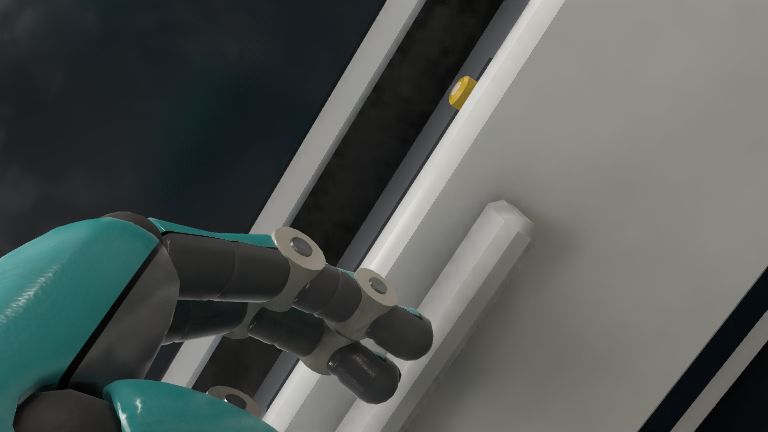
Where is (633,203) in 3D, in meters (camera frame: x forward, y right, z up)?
(0.183, 0.069, 0.003)

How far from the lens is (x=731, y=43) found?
6.82 inches

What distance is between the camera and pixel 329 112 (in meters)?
0.337

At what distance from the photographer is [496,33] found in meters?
0.372

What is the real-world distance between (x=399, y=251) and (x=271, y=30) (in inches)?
7.15

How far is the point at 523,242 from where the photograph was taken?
0.523ft

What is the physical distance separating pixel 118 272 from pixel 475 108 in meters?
0.120

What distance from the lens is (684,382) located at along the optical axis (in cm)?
40.3

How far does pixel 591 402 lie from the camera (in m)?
0.201

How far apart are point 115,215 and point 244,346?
0.487m

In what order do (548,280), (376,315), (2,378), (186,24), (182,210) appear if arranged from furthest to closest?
(182,210), (186,24), (548,280), (376,315), (2,378)

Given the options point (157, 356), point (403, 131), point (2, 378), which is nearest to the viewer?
point (2, 378)

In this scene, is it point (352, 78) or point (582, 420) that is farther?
point (352, 78)

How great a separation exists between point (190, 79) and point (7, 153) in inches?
3.83

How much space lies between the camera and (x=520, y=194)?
0.179 m

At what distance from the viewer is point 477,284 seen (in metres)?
0.162

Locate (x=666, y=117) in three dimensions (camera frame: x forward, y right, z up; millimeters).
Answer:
(177, 76, 26)

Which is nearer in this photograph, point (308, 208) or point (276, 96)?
point (276, 96)

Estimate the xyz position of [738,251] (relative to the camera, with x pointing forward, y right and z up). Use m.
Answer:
(0.191, 0.103, -0.010)

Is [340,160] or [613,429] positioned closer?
[613,429]

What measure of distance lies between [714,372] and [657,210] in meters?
0.270

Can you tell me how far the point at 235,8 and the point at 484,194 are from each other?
7.61 inches

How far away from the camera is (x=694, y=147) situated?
180 millimetres
